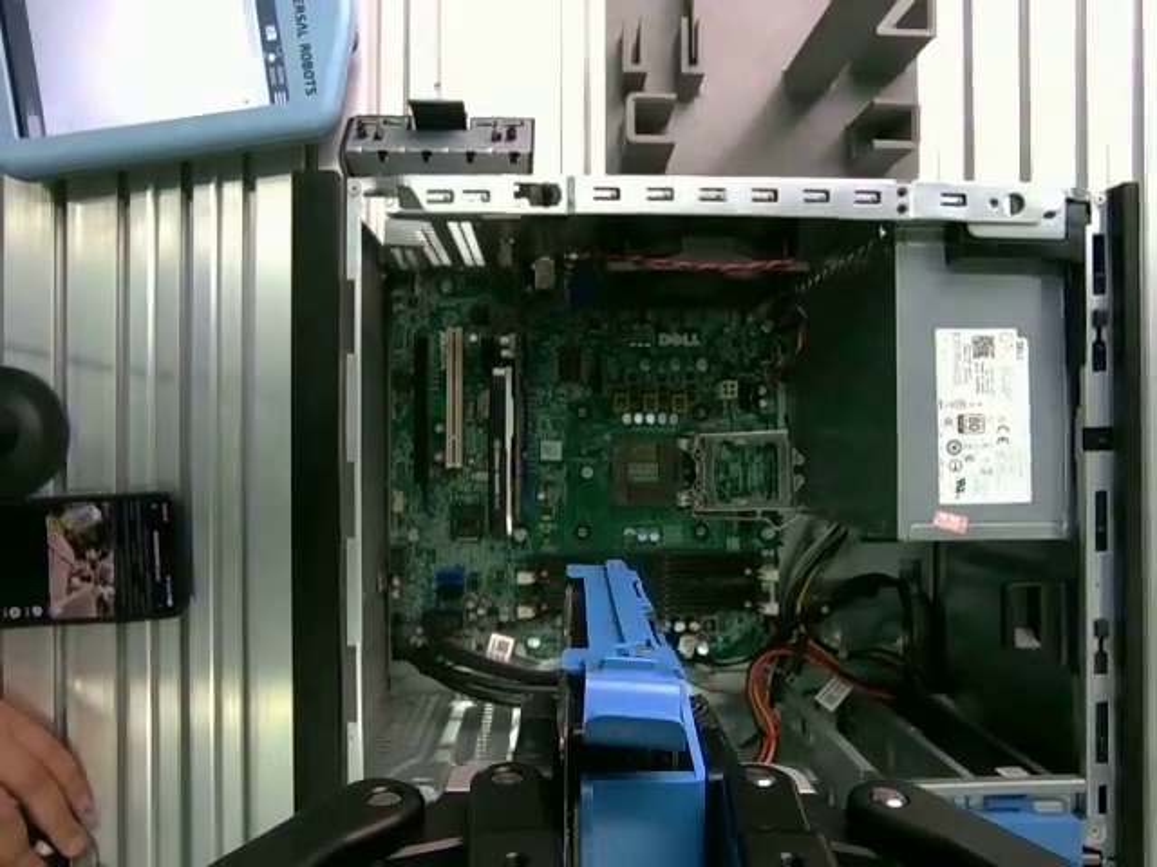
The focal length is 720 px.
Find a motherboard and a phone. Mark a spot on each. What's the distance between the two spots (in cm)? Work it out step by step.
Motherboard: at (572, 425), depth ≈ 44.9 cm
Phone: at (91, 559), depth ≈ 44.0 cm
Offset across the image ≈ 31.0 cm
Depth offset = 44.9 - 44.0 = 0.9 cm
Total distance = √(offset across the image² + depth offset²) = √(31.0² + 0.9²) = 31.0 cm
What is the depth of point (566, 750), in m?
0.130
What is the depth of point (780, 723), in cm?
40.9
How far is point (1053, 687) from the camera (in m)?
0.353
